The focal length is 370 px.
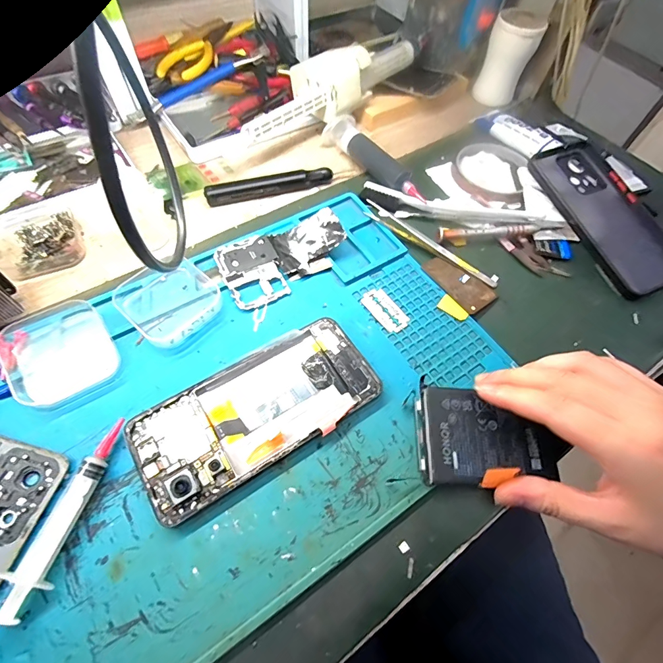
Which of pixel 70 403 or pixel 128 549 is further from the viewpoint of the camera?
pixel 70 403

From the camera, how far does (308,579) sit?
207 millimetres

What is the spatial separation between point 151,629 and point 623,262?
44.0 centimetres

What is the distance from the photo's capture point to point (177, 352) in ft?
0.882

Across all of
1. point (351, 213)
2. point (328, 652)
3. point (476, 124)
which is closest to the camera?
point (328, 652)

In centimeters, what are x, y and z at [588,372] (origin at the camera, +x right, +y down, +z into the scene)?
(15.6, 2.5, 22.5)

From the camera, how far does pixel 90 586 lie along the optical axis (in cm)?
20.0

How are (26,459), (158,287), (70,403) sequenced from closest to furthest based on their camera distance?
(26,459) → (70,403) → (158,287)

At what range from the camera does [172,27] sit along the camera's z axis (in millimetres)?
445

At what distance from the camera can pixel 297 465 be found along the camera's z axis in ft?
0.779

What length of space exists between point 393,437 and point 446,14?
0.472 metres

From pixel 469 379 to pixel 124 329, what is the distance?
0.842 ft

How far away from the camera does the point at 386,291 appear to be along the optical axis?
0.311 meters

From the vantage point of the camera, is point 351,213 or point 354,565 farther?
point 351,213

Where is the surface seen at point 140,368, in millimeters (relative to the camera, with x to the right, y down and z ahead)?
(-135, 26, 263)

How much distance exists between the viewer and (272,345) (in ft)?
0.880

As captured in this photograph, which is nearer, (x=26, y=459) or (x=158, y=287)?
(x=26, y=459)

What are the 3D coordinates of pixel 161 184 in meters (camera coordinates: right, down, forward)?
(-0.162, -0.141, 0.354)

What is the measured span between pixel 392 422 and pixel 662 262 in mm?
299

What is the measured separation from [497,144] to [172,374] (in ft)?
1.327

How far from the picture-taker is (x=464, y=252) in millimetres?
333

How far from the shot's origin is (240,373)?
0.261m

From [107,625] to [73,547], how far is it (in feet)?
0.148
